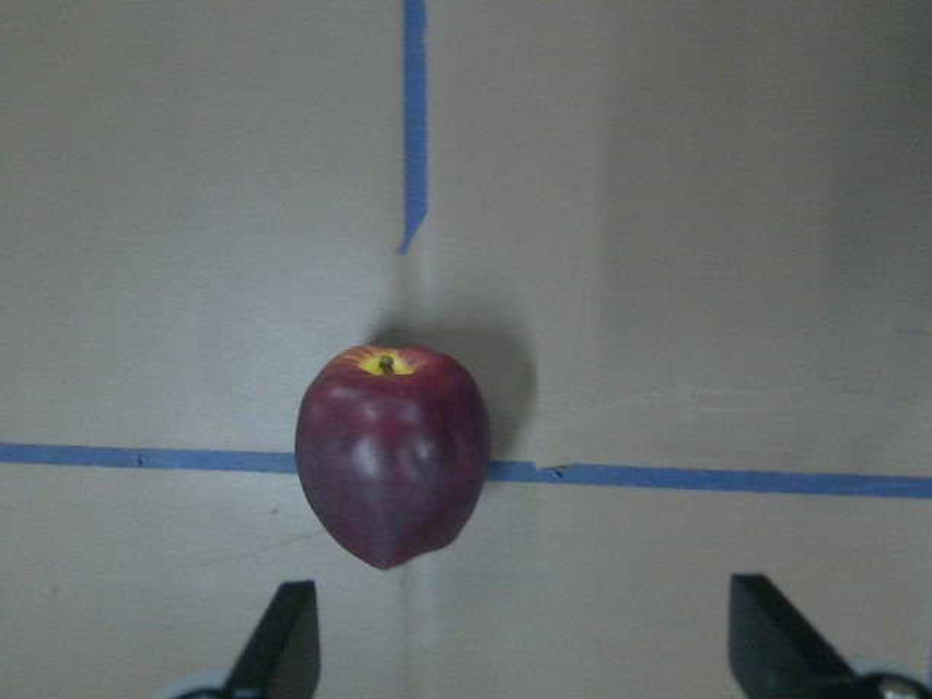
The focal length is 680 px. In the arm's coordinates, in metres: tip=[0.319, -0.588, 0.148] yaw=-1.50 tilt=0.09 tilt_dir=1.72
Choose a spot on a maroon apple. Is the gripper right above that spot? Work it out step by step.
Maroon apple: at (393, 421)
Going straight down, the gripper lands at: (527, 436)
Error right in the image ~ -0.049 m
Error up in the image ~ 0.021 m
Image right, in the arm's axes = (cos(yaw), sin(yaw)) = (cos(-1.50), sin(-1.50)) = (0.071, -0.997)
Image up, in the arm's axes = (-sin(yaw), cos(yaw)) = (0.997, 0.071)
Move = error right * image right + error up * image up = -0.049 * (0.071, -0.997) + 0.021 * (0.997, 0.071) = (0.017, 0.050) m
New position = tip + move = (0.319, -0.588) + (0.017, 0.050) = (0.336, -0.538) m
Distance to move = sqrt(0.017**2 + 0.050**2) = 0.053 m
Lined up (within 0.02 m)? 0.053 >= 0.02, so no
